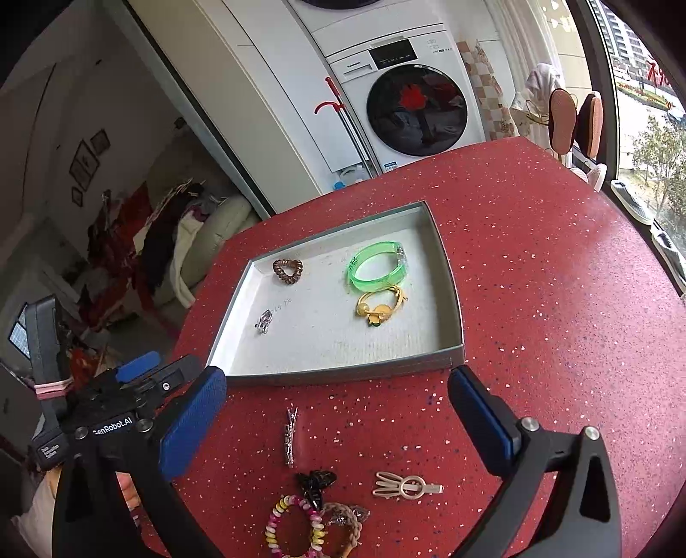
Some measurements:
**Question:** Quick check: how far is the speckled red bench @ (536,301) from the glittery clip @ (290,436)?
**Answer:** 26.5 cm

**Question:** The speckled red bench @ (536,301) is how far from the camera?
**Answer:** 19.6 cm

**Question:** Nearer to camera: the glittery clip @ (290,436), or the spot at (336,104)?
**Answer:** the glittery clip @ (290,436)

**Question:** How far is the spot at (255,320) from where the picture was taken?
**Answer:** 36.4 cm

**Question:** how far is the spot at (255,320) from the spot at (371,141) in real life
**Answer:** 116.5 cm

